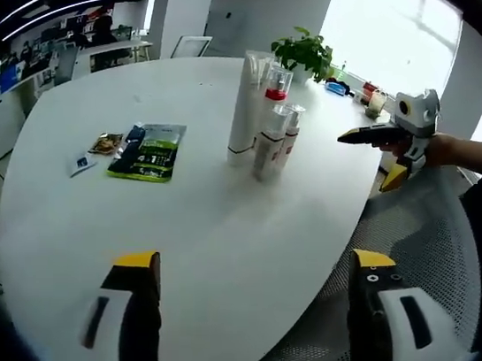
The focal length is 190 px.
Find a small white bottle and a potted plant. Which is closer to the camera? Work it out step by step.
Small white bottle: pixel (271, 136), depth ≈ 25.2 cm
Potted plant: pixel (302, 55), depth ≈ 85.2 cm
Depths: 25.2 < 85.2
Closer: small white bottle
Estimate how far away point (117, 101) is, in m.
0.408
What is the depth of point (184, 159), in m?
0.302
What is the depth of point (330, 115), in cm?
68.1
